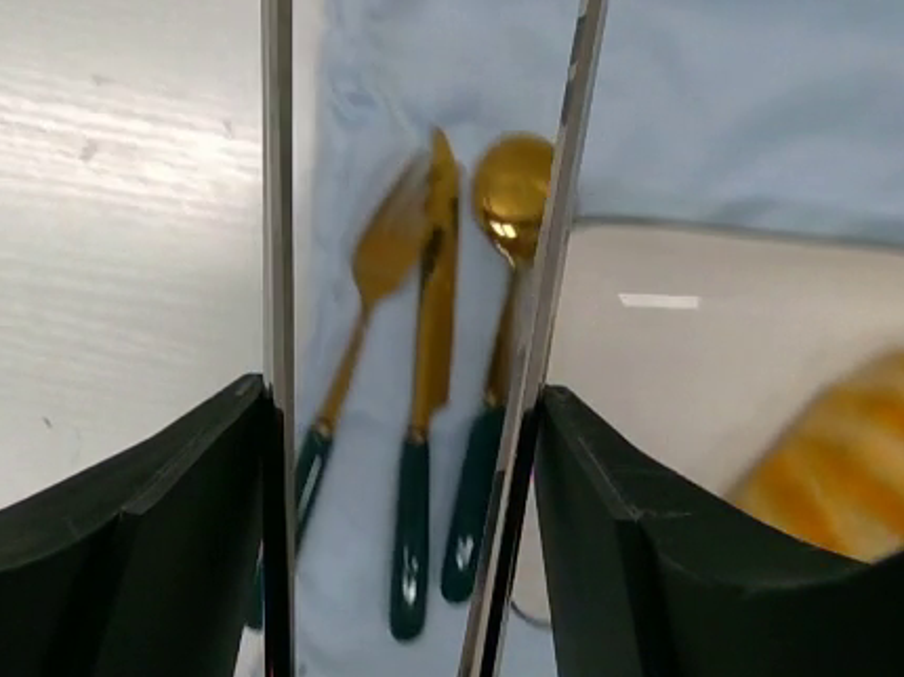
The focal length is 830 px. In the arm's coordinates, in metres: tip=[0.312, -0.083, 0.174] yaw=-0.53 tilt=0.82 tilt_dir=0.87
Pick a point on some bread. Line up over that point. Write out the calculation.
Bread: pixel (850, 482)
Where the gripper would land: (343, 318)
Offset right in the image ≈ 0.183 m
Offset up in the image ≈ -0.059 m
Image right, in the arm's axes = (cos(yaw), sin(yaw)) = (cos(-0.53), sin(-0.53)) = (0.863, -0.506)
Image up, in the arm's axes = (-sin(yaw), cos(yaw)) = (0.506, 0.863)
Move = offset right × image right + offset up × image up = 0.183 × (0.863, -0.506) + (-0.059) × (0.506, 0.863) = (0.128, -0.144) m
Goal = tip + move = (0.312, -0.083) + (0.128, -0.144) = (0.440, -0.227) m
Distance to move = √(0.128² + (-0.144)²) = 0.193 m
Lined up before the move (within 0.02 m)? 0.193 ≥ 0.02, so no
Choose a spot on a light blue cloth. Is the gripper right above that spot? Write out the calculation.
Light blue cloth: pixel (833, 66)
Where the gripper would land: (343, 318)
Offset right in the image ≈ 0.191 m
Offset up in the image ≈ 0.098 m
Image right, in the arm's axes = (cos(yaw), sin(yaw)) = (cos(-0.53), sin(-0.53)) = (0.863, -0.506)
Image up, in the arm's axes = (-sin(yaw), cos(yaw)) = (0.506, 0.863)
Move = offset right × image right + offset up × image up = 0.191 × (0.863, -0.506) + 0.098 × (0.506, 0.863) = (0.214, -0.012) m
Goal = tip + move = (0.312, -0.083) + (0.214, -0.012) = (0.526, -0.095) m
Distance to move = √(0.214² + (-0.012)²) = 0.214 m
Lined up (within 0.02 m)? 0.214 ≥ 0.02, so no
